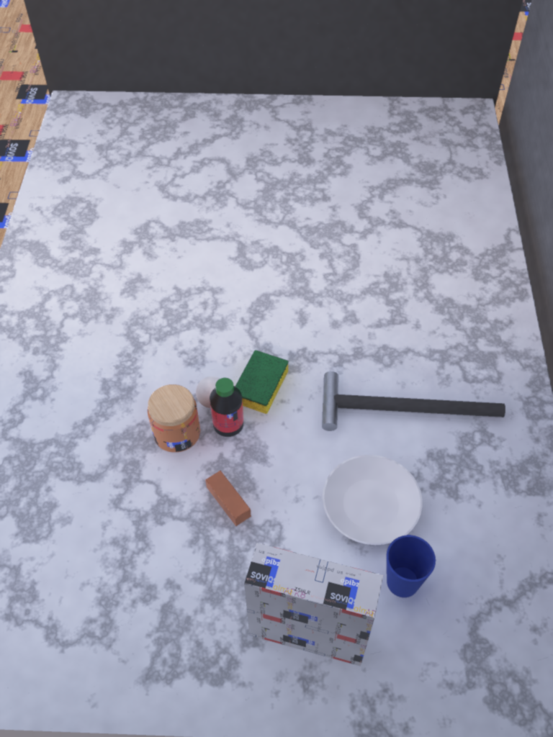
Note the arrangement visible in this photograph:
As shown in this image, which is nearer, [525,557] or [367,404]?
[525,557]

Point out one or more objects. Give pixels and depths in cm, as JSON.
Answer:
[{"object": "block", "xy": [228, 498], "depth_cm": 128.1}, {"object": "sponge", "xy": [261, 381], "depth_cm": 141.2}]

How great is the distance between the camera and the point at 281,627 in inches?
43.65

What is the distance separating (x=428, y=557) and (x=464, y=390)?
37.7 centimetres

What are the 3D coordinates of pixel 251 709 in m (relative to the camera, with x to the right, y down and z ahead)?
(-0.035, 0.482, 1.121)

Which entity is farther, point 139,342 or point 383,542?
point 139,342

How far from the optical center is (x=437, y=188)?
1755mm

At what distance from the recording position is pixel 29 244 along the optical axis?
165.9cm

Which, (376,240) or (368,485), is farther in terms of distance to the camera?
(376,240)

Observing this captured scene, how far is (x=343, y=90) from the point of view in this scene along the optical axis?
1940 mm

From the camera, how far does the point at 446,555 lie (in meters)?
1.254

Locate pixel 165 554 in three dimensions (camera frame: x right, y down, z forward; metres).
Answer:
(-0.176, 0.295, 1.256)

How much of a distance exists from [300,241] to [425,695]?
91.8cm

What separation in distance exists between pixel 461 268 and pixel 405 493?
53.7 centimetres

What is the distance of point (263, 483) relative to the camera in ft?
4.362

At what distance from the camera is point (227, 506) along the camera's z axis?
127.2cm

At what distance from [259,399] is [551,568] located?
547mm

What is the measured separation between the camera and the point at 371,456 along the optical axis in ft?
4.365
